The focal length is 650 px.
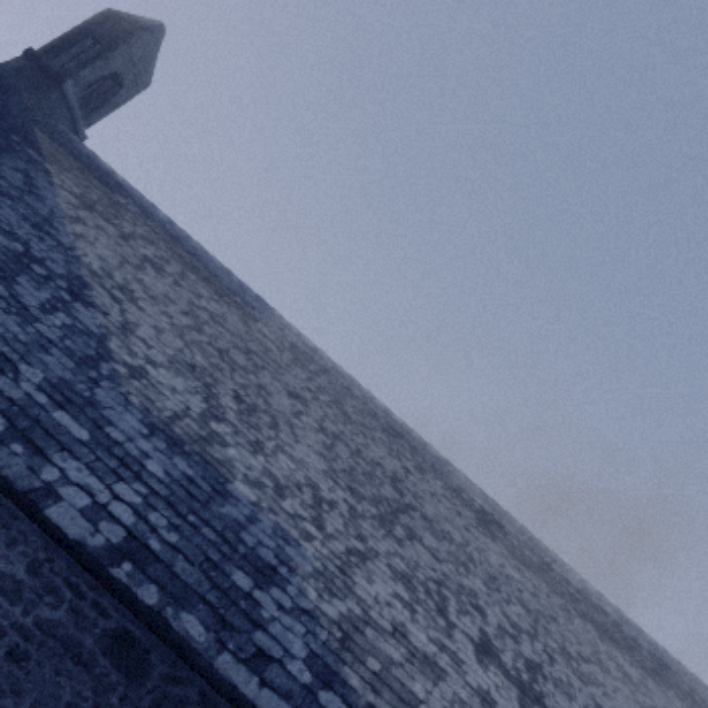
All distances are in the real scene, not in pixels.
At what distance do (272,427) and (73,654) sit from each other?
524cm

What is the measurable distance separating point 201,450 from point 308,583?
2.55 metres

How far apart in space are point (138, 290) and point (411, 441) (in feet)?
21.9

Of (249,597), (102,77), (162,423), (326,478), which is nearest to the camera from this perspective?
(249,597)

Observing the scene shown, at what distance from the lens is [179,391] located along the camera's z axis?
10.4 meters

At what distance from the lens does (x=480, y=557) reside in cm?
1237

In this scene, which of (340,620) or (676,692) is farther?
(676,692)

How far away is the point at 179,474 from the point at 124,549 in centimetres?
171

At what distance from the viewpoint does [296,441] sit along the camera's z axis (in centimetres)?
1140

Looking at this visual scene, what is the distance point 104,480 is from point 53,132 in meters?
11.4

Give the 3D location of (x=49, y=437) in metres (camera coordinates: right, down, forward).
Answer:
(-3.69, 1.07, 7.93)

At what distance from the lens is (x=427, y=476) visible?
45.9 feet

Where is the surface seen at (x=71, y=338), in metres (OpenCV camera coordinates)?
(-4.19, -0.15, 9.87)

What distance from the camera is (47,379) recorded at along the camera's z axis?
8794 mm

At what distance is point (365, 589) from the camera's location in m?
9.11

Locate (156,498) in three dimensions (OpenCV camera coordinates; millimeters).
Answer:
(-2495, 1883, 8147)

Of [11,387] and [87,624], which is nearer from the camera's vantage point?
[87,624]

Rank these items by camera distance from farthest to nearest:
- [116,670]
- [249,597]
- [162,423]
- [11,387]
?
[162,423]
[11,387]
[249,597]
[116,670]

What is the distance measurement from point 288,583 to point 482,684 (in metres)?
3.37

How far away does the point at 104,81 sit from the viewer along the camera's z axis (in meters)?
18.1

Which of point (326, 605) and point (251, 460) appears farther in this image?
point (251, 460)

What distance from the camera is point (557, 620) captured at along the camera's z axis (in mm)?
12301

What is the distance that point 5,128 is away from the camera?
1460 cm
